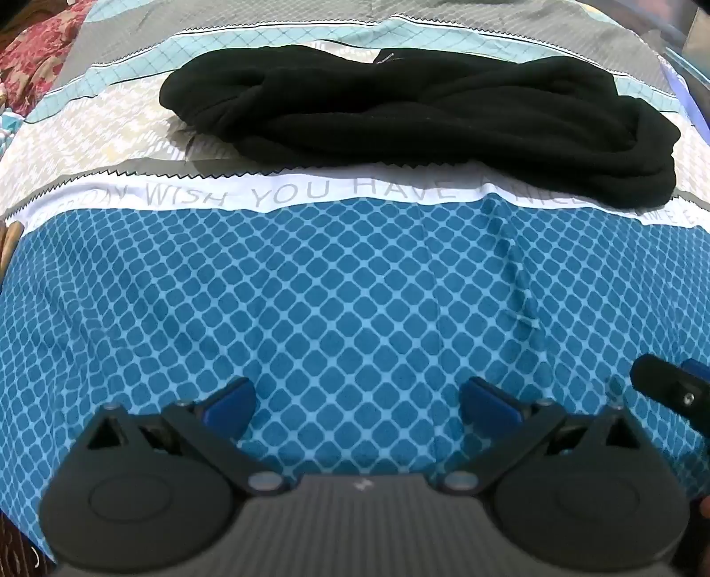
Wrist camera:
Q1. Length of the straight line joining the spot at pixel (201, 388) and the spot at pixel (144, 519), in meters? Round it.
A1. ~0.10 meters.

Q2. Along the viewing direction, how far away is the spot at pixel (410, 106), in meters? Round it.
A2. ~0.19 meters.

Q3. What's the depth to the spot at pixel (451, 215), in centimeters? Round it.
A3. ~20 centimeters.

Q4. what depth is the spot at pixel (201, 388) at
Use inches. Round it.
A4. ~5 inches.

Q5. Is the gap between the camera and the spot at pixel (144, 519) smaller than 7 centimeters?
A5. Yes.

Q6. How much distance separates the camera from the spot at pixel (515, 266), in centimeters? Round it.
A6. ~17 centimeters.

